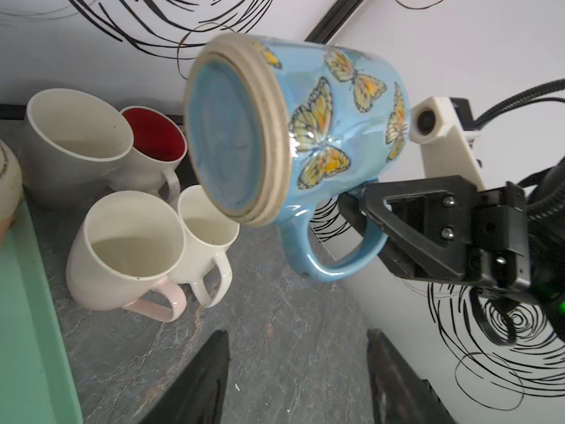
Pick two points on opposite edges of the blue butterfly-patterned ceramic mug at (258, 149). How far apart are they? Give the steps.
Actual span ≈ 10.0 cm
Edge pixels: (187, 135), (378, 174)
Span in the image = √((378 − 187)² + (174 − 135)²) = 195 px
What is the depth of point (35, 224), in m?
0.268
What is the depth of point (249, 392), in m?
0.328
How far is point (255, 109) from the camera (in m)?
0.098
